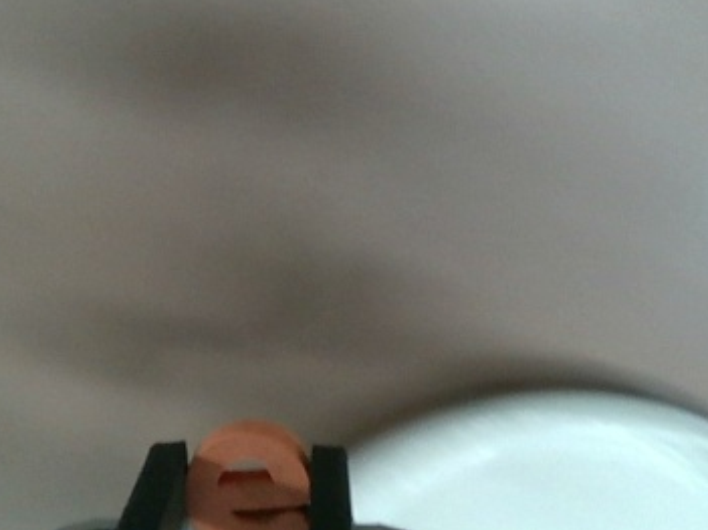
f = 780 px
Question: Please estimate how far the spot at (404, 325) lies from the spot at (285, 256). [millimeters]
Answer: I get 42mm.

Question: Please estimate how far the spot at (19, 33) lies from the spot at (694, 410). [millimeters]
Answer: I get 233mm.

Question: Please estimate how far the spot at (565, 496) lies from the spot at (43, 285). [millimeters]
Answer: I get 179mm.

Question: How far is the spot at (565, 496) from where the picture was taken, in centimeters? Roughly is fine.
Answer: Depth: 26cm.

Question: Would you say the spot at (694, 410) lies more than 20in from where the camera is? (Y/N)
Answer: N

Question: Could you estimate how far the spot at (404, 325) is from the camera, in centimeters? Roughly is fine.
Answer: About 24cm.

